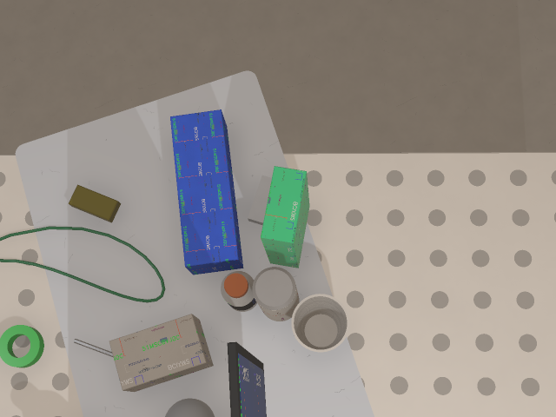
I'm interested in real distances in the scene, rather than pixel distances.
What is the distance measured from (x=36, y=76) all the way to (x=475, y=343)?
1531 millimetres

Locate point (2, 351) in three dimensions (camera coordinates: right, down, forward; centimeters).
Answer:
(-37.1, 19.2, 112.9)

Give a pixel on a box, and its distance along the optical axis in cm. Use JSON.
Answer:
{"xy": [206, 193], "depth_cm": 111.4}

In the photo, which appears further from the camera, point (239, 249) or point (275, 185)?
point (239, 249)

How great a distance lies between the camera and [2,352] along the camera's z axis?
1129 millimetres

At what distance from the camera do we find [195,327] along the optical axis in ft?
3.517

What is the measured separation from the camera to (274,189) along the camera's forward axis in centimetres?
99.9

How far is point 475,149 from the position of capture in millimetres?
2115

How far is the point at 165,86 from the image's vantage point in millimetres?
2204

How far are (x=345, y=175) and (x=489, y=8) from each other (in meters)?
1.220

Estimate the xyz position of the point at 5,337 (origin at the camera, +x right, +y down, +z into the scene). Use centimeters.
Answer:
(-36.7, 17.4, 113.3)

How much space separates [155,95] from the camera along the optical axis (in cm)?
220.0

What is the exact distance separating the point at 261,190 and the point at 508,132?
3.755 feet

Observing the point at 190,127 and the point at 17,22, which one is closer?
the point at 190,127

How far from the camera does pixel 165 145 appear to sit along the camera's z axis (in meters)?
1.206

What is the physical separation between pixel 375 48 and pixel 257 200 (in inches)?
45.20

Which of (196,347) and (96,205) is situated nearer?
(196,347)

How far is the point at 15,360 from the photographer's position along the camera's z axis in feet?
3.692
